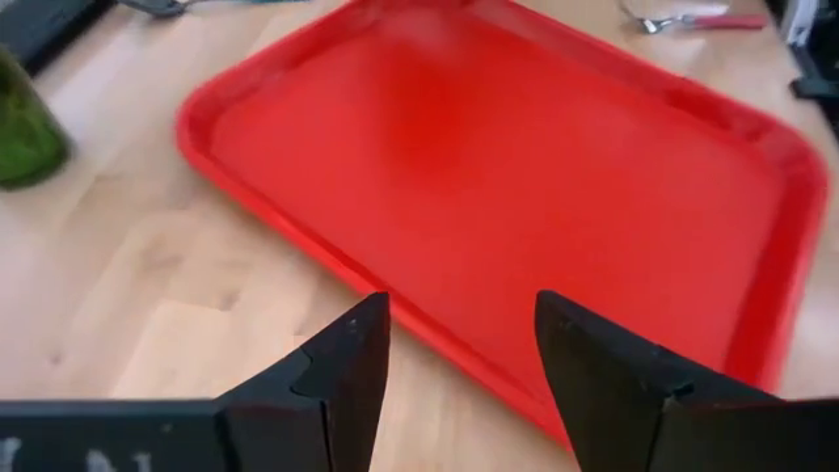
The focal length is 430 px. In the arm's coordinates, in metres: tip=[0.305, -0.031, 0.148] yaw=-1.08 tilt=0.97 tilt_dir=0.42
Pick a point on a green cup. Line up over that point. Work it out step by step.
Green cup: pixel (33, 138)
Spot straight below the gripper: (415, 433)
Gap right in the image ≈ -0.272 m
Gap up in the image ≈ 0.181 m
Image right, in the arm's axes = (cos(yaw), sin(yaw)) = (cos(-1.08), sin(-1.08)) = (0.471, -0.882)
Image up, in the arm's axes = (-sin(yaw), cos(yaw)) = (0.882, 0.471)
Move = gap right * image right + gap up * image up = -0.272 * (0.471, -0.882) + 0.181 * (0.882, 0.471) = (0.032, 0.325) m
Goal = tip + move = (0.305, -0.031) + (0.032, 0.325) = (0.337, 0.294) m
Length of the move = sqrt(0.032^2 + 0.325^2) = 0.327 m
Lined up before moving (within 0.02 m)? 0.327 >= 0.02, so no
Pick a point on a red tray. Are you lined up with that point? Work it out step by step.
Red tray: pixel (488, 164)
Spot straight below the gripper: (415, 433)
Gap right in the image ≈ 0.056 m
Gap up in the image ≈ 0.200 m
Image right, in the arm's axes = (cos(yaw), sin(yaw)) = (cos(-1.08), sin(-1.08)) = (0.471, -0.882)
Image up, in the arm's axes = (-sin(yaw), cos(yaw)) = (0.882, 0.471)
Move = gap right * image right + gap up * image up = 0.056 * (0.471, -0.882) + 0.200 * (0.882, 0.471) = (0.203, 0.045) m
Goal = tip + move = (0.305, -0.031) + (0.203, 0.045) = (0.508, 0.014) m
Length of the move = sqrt(0.203^2 + 0.045^2) = 0.208 m
Lined up (within 0.02 m)? 0.208 >= 0.02, so no
